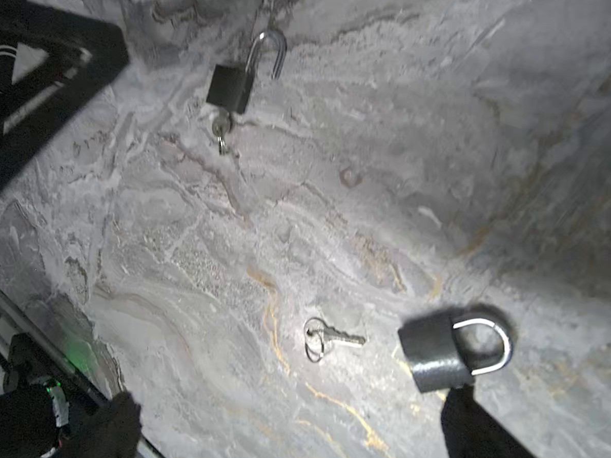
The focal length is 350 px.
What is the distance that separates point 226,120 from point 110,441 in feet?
0.711

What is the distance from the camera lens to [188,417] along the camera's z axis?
27.3 centimetres

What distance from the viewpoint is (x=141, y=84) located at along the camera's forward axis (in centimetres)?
30.1

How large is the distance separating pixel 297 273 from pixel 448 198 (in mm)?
102

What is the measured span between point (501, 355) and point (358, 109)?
14.7 centimetres

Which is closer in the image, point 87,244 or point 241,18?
point 241,18

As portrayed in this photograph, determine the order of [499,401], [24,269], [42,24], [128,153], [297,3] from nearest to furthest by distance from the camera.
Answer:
[42,24]
[499,401]
[297,3]
[128,153]
[24,269]

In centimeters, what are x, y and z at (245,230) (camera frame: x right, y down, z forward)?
(-4.4, 0.1, 24.9)

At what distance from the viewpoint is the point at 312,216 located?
0.737 ft

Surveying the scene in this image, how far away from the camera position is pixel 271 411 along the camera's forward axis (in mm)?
239

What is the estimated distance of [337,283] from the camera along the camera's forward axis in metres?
0.217

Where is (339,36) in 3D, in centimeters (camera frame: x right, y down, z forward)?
(2.1, -11.5, 21.6)

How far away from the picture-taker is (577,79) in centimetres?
16.3

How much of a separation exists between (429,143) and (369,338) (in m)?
0.111

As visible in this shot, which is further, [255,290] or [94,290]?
[94,290]

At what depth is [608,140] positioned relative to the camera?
15.9cm

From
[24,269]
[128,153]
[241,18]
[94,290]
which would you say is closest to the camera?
[241,18]

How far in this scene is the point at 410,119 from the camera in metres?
0.197

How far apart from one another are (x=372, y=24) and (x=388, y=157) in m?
0.077

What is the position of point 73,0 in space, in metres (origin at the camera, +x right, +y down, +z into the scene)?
(-0.249, -0.230, 0.349)

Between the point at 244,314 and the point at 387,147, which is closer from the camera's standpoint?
the point at 387,147

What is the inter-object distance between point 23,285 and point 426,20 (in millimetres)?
477

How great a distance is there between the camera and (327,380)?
0.724 ft
